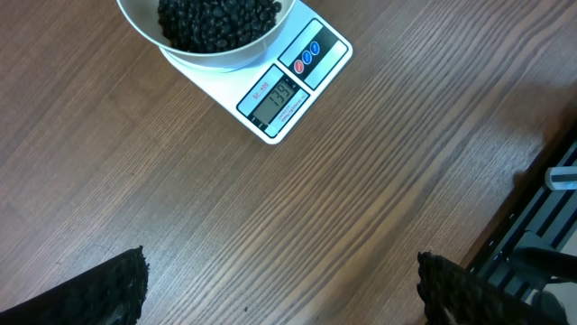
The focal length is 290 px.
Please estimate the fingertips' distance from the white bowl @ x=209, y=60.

8.6 inches

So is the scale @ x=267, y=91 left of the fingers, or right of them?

left

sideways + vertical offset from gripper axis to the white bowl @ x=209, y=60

left: 2.8 inches, up: 1.6 inches

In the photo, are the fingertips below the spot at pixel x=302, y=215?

yes

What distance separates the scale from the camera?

12.8 inches

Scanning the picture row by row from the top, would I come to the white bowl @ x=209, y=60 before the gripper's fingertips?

yes

